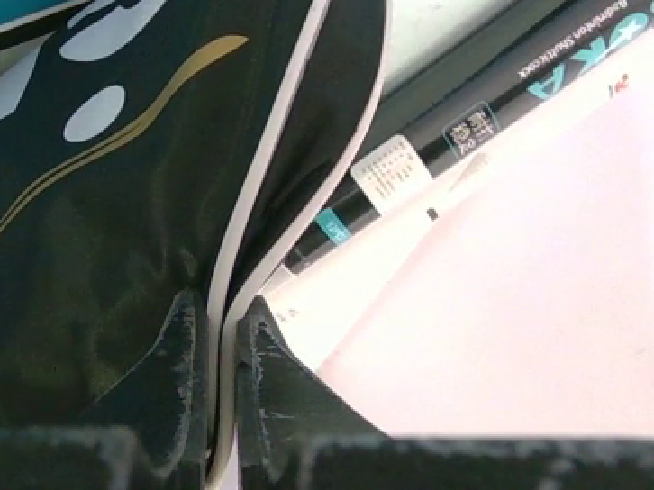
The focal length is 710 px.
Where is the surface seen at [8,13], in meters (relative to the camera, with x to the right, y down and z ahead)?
(-0.121, -0.088, 0.251)

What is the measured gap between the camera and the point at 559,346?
29.10 inches

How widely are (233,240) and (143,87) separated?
76 millimetres

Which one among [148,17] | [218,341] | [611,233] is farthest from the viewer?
[611,233]

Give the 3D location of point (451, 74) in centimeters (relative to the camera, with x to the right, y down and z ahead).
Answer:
(8.3, -11.6, 48.9)

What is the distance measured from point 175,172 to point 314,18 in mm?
47

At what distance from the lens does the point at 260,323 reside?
0.408 ft

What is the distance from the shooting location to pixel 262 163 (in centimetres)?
14.8

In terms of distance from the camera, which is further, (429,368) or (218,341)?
(429,368)

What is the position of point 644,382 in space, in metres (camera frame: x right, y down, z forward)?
(0.283, 0.124, 0.676)

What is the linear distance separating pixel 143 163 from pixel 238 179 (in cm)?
3.6

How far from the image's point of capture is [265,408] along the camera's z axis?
8.8 centimetres

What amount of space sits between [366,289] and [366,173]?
0.402 meters

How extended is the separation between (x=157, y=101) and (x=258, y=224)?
5.8cm

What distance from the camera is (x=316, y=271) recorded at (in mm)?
564

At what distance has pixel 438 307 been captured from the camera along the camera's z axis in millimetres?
861

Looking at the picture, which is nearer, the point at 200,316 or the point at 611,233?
the point at 200,316

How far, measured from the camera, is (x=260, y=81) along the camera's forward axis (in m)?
0.159

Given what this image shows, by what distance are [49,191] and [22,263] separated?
2.4 cm

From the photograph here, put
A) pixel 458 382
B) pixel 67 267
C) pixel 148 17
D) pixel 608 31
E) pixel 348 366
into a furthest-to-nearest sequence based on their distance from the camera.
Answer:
1. pixel 348 366
2. pixel 458 382
3. pixel 608 31
4. pixel 148 17
5. pixel 67 267

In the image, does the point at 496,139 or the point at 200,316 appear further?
the point at 496,139

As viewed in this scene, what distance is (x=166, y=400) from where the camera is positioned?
8.8cm

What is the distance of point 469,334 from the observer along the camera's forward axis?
0.836 metres
